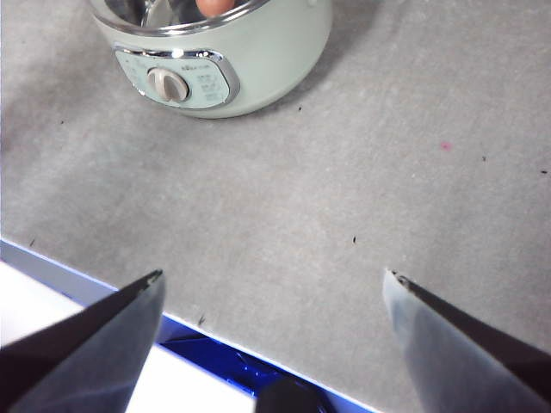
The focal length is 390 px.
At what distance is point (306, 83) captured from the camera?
0.45 meters

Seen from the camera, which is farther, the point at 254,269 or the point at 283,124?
the point at 283,124

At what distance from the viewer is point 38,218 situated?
1.419 feet

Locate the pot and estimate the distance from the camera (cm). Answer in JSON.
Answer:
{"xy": [250, 61], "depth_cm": 35.6}

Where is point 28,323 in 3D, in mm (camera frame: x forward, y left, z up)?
(384, 250, -117)

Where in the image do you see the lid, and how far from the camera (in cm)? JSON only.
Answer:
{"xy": [160, 13], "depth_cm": 43.6}

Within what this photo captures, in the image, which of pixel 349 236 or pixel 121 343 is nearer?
pixel 121 343

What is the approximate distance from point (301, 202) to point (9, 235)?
0.33 metres

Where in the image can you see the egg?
(215, 8)

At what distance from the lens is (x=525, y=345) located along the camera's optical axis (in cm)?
8.8

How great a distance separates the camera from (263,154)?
1.373 ft

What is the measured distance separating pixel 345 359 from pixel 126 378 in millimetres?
257

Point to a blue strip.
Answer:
(215,344)

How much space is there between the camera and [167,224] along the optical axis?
404 mm

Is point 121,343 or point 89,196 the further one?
point 89,196

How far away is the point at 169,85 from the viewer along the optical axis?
1.187 ft

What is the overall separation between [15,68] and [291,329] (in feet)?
1.69

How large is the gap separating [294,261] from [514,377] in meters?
0.29

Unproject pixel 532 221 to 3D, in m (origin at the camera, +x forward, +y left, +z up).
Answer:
(0.344, -0.220, -0.014)

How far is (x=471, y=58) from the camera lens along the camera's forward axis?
0.42 metres

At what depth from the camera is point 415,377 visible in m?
0.11
